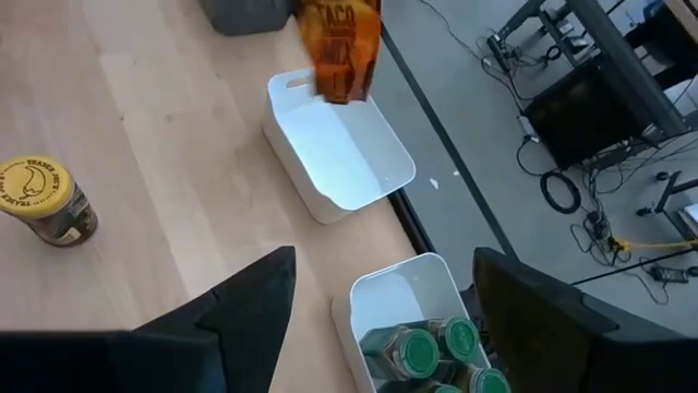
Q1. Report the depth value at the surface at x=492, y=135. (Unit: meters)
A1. 2.068 meters.

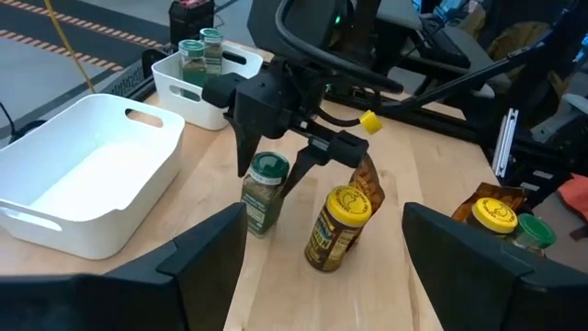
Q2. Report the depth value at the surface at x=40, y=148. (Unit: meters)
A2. 0.341 meters.

